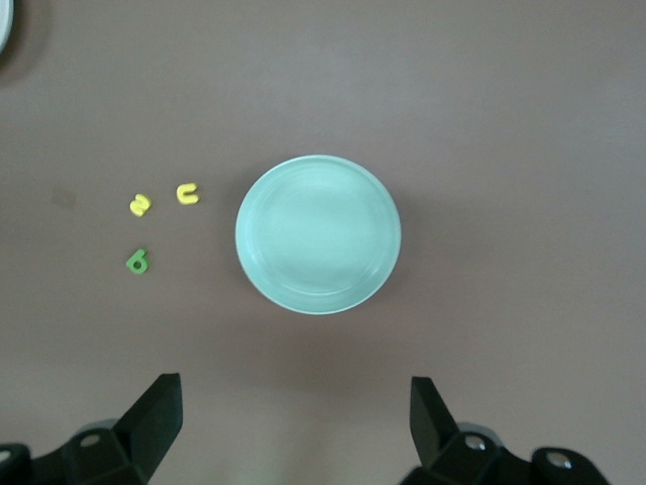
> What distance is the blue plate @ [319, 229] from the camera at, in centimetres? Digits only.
49
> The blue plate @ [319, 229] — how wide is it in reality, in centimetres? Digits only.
20
